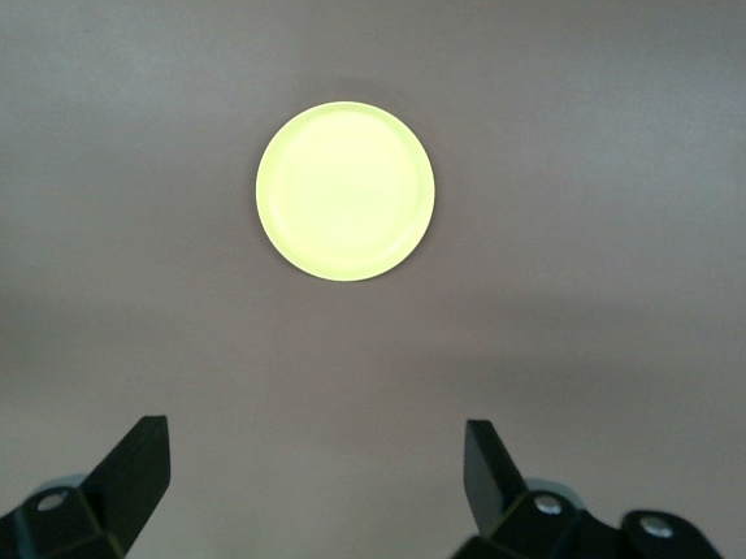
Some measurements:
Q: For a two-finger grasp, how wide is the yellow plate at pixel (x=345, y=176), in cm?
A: 18.5
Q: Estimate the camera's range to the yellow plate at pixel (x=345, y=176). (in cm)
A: 53.0
